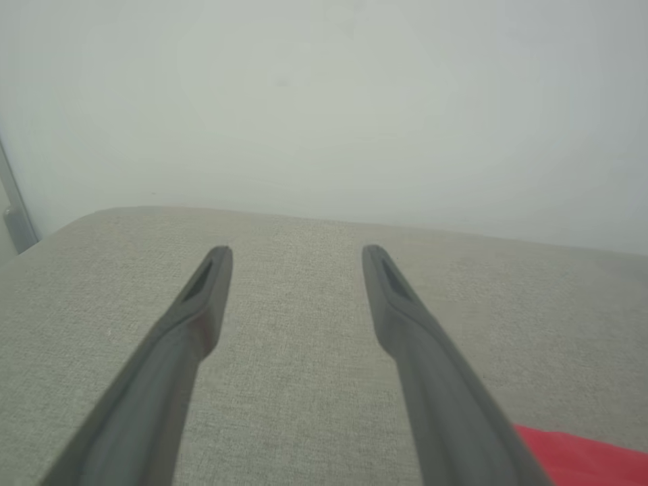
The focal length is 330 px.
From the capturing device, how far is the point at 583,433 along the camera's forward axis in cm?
22.5

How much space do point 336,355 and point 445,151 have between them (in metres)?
0.474

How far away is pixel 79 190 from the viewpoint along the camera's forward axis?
2.356 ft

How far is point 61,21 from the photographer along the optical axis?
0.541 m

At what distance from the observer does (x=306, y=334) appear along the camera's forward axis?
0.923ft

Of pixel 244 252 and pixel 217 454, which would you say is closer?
pixel 217 454

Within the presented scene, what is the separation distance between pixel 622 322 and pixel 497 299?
0.116m

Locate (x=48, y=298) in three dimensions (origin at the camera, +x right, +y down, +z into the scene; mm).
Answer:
(-261, 53, 298)

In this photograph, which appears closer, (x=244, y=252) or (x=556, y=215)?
(x=244, y=252)

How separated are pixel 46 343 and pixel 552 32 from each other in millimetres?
749

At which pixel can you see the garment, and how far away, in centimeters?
(608,462), 19.6 centimeters

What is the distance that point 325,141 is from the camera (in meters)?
0.612

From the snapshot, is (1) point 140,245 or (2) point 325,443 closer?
(2) point 325,443

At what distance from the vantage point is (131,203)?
0.722 m

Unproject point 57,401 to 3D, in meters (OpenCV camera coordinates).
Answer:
(-0.181, 0.108, 0.214)

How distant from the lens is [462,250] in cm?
42.6

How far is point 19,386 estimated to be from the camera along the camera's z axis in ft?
0.723

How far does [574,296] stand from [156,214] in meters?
0.530
